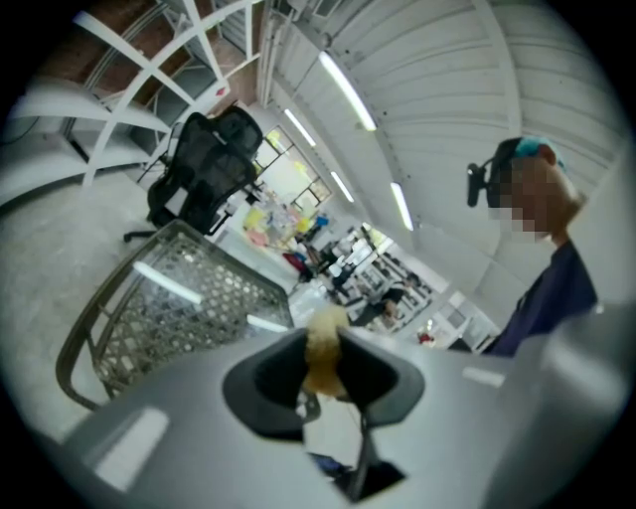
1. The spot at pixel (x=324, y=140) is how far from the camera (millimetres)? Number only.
3220
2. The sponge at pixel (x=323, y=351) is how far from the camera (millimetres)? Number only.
83
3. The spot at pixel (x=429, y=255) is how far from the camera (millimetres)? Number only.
3461
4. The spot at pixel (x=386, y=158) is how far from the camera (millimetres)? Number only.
2103
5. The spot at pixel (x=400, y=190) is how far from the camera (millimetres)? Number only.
2210
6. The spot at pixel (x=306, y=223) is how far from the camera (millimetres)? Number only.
835
